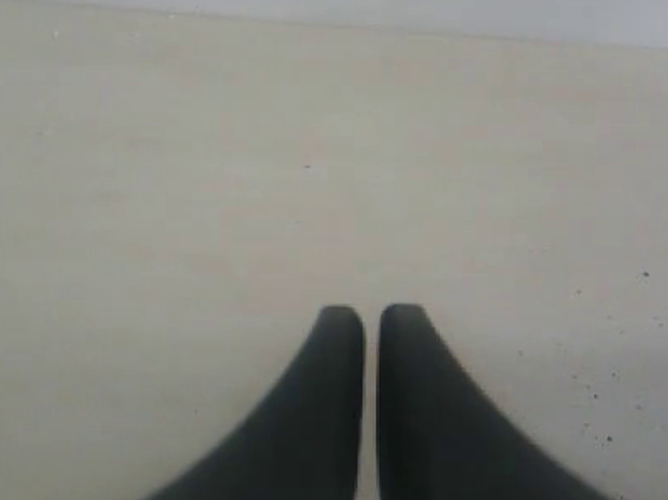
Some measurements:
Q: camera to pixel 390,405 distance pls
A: I'd estimate 3.9 in.
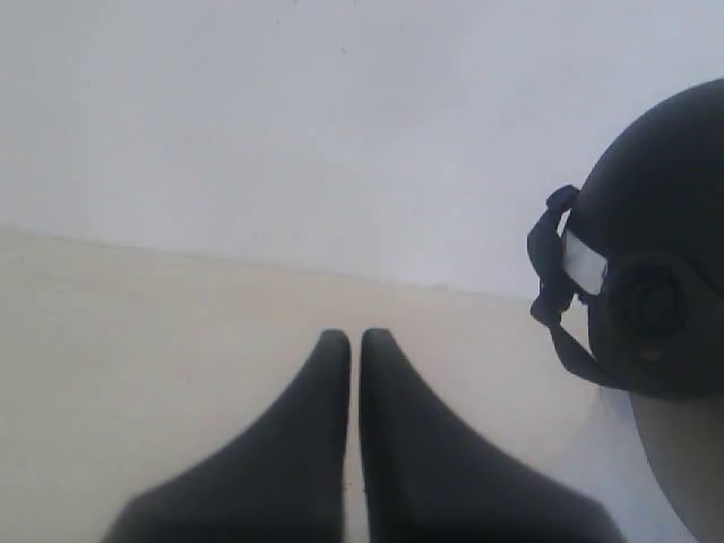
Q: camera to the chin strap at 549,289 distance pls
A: I'd estimate 13.2 in.
